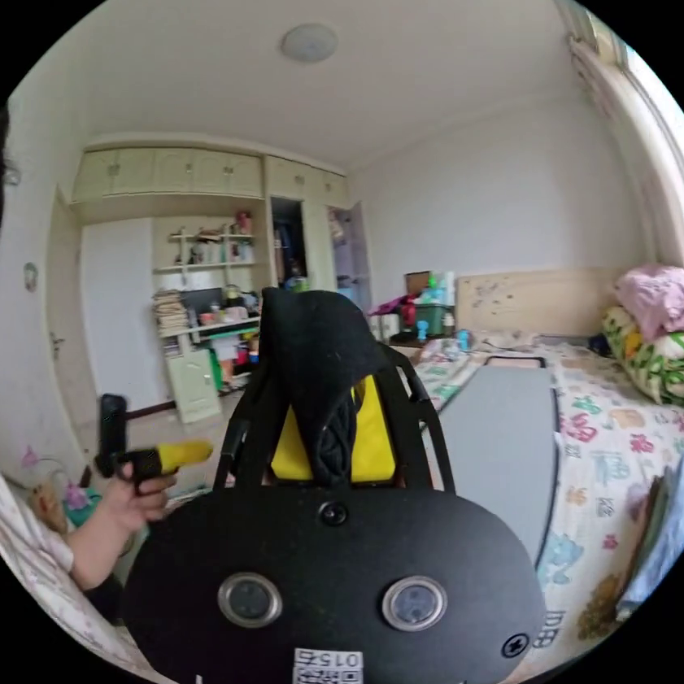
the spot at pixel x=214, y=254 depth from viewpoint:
268.4 centimetres
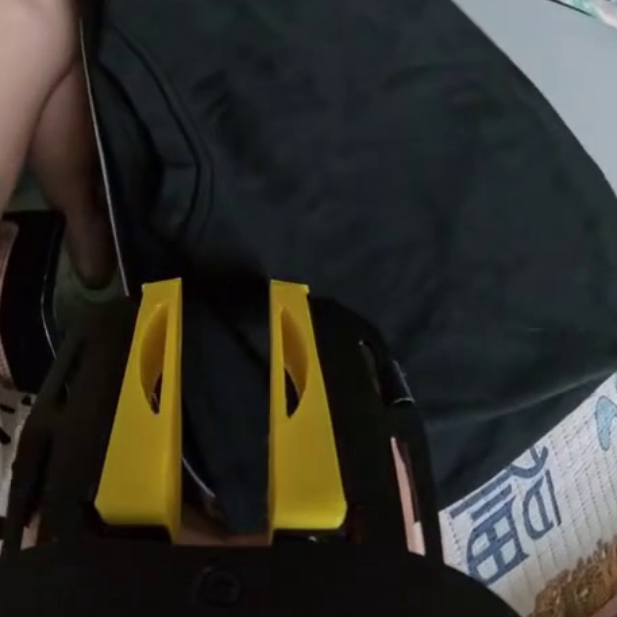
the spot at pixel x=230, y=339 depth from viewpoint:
21.8 centimetres
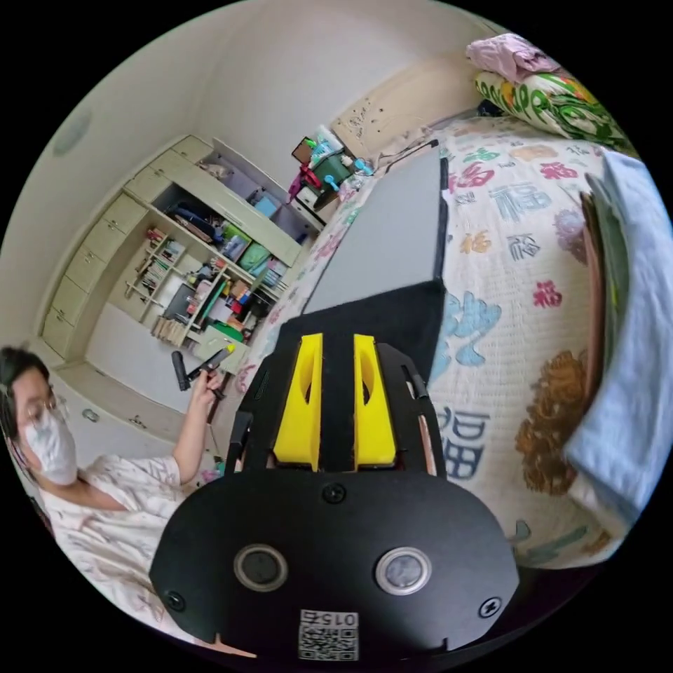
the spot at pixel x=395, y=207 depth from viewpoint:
67.3 centimetres
